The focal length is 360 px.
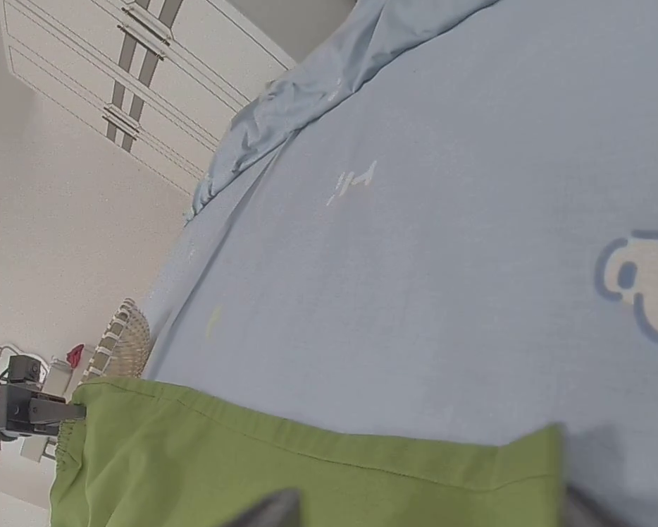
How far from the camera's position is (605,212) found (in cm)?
9.7

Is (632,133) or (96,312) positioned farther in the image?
(96,312)

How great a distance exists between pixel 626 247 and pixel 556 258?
23mm

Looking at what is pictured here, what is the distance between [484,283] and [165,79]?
1.765 m

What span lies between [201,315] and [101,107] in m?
2.057

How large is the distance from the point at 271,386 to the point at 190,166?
84.06 inches

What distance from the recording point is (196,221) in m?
1.096

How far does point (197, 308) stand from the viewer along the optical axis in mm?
449

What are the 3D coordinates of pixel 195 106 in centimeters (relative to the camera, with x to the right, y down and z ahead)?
(-61.1, -69.9, 159.0)

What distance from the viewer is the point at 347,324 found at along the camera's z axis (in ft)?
0.579

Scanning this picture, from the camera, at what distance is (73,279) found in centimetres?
267.9

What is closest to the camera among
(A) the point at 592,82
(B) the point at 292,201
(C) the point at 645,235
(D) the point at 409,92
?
(C) the point at 645,235

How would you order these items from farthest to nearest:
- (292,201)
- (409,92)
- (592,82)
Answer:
(292,201)
(409,92)
(592,82)

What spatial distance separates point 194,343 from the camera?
0.376 m

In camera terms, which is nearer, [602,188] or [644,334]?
[644,334]

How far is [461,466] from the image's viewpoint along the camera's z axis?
0.297ft

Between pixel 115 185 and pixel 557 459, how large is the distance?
109.59 inches

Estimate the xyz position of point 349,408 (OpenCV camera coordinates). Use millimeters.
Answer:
(7, 59, 143)

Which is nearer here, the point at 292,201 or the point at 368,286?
the point at 368,286

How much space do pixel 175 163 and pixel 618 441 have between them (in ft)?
7.770

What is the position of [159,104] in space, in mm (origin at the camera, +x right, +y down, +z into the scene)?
(-820, -753, 1659)

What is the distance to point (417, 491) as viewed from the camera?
9.6 centimetres

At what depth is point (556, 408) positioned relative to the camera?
0.078 metres
